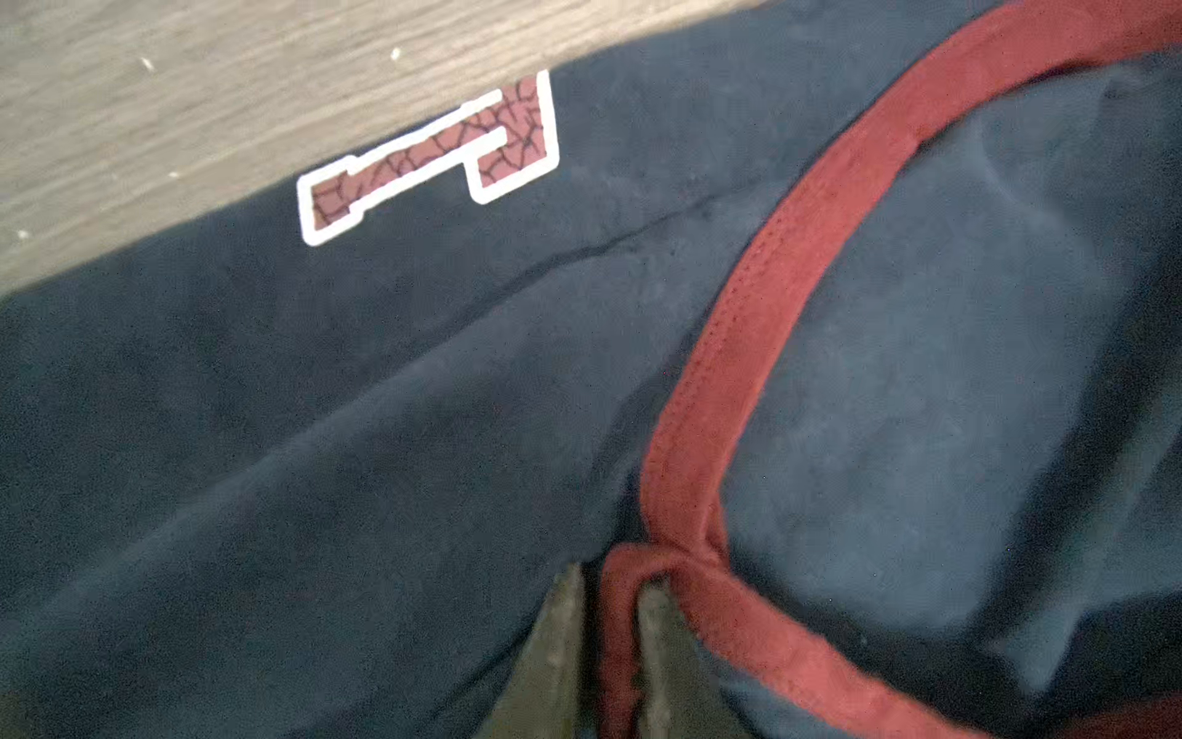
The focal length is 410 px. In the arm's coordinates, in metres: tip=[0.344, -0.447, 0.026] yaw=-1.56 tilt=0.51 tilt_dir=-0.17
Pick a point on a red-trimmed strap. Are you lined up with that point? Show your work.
Red-trimmed strap: at (1036, 37)
Where the gripper would land: (594, 597)
Error right in the picture ≈ 0.109 m
Error up in the picture ≈ 0.126 m
Picture right, in the arm's axes = (cos(yaw), sin(yaw)) = (cos(-1.56), sin(-1.56)) = (0.011, -1.000)
Picture up, in the arm's axes = (-sin(yaw), cos(yaw)) = (1.000, 0.011)
Move = error right × picture right + error up × picture up = 0.109 × (0.011, -1.000) + 0.126 × (1.000, 0.011) = (0.127, -0.108) m
Target = tip + move = (0.344, -0.447) + (0.127, -0.108) = (0.471, -0.555) m
Distance to move = √(0.127² + (-0.108)²) = 0.167 m
Lined up (within 0.02 m)? 0.167 ≥ 0.02, so no
